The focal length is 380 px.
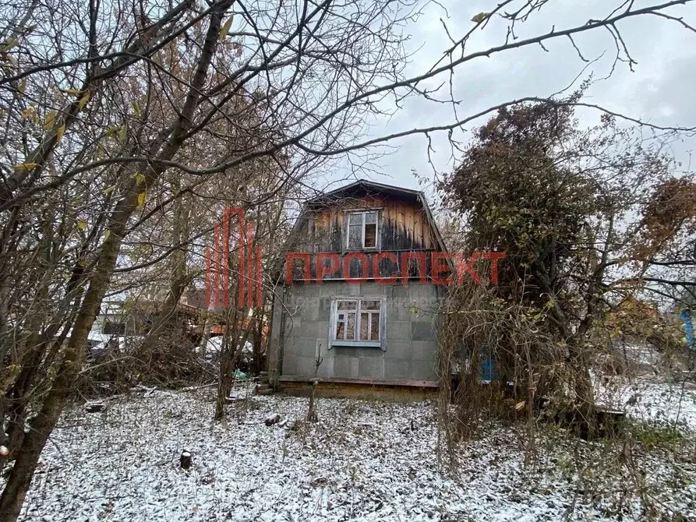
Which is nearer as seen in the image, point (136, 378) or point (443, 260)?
point (136, 378)

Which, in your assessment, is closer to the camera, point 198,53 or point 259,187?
point 198,53

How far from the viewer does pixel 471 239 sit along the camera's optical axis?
262 inches

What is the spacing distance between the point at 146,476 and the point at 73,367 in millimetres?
2961

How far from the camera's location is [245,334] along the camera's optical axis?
708 centimetres

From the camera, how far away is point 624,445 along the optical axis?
3780 mm

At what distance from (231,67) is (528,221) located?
5.11m

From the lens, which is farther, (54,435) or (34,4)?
(54,435)

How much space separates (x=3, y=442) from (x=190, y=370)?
5.26 m

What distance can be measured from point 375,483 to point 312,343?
514 centimetres

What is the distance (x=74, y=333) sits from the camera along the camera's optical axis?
234 cm

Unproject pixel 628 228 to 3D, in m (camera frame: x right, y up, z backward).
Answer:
(4.29, 0.49, -5.75)

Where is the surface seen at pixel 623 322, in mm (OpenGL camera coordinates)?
(3456, -766, -4716)

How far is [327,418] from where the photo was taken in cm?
670

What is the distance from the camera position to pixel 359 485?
4242 mm

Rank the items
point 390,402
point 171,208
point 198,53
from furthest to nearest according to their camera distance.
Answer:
point 390,402
point 171,208
point 198,53

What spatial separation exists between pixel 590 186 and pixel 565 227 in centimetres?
71

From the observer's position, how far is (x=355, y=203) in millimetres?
8790

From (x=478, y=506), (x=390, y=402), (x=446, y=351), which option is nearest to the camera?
(x=478, y=506)

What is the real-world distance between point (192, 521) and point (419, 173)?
597 centimetres

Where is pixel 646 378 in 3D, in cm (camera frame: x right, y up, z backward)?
(323, -127, -407)

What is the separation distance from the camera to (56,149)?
1963mm

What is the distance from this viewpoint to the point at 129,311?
3.76 m
